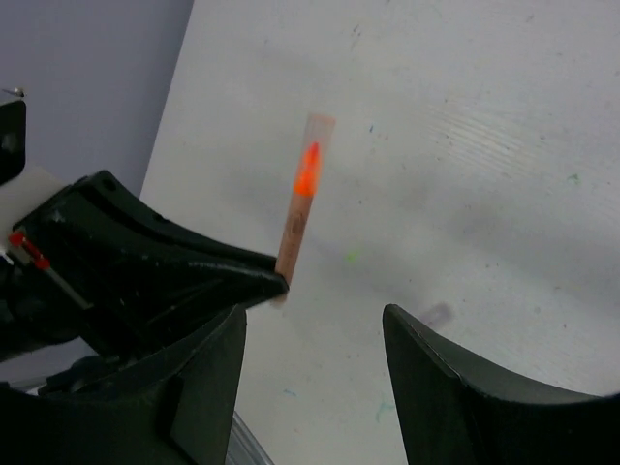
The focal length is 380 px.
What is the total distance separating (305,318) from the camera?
376mm

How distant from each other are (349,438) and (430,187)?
9.14 inches

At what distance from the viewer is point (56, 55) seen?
1.563ft

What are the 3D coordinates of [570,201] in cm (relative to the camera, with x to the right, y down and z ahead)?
(15.8, -2.4, 23.6)

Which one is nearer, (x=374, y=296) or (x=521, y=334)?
(x=521, y=334)

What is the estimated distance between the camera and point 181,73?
52.8cm

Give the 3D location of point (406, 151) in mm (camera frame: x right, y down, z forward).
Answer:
(72, -70, 308)

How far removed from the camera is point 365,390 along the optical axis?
0.331 meters

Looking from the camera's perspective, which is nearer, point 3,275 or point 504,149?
point 3,275

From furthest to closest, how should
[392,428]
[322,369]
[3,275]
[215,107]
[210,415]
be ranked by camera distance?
1. [215,107]
2. [322,369]
3. [392,428]
4. [3,275]
5. [210,415]

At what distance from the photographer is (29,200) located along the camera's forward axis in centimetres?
18.5

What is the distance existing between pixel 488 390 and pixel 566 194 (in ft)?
0.722

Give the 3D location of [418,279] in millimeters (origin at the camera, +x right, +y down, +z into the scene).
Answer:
(80, 32, 300)

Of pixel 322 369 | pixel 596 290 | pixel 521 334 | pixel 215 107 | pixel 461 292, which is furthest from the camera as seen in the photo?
pixel 215 107

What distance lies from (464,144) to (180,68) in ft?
1.399

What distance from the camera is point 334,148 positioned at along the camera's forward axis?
355 millimetres

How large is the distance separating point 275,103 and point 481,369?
376mm

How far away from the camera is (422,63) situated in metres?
0.300

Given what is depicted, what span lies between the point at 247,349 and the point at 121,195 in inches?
10.57

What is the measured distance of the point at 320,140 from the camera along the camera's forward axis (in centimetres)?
36.4

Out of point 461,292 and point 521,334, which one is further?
point 461,292

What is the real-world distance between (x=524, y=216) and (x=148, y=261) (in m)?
0.233

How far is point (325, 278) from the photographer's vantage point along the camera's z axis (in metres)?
0.360
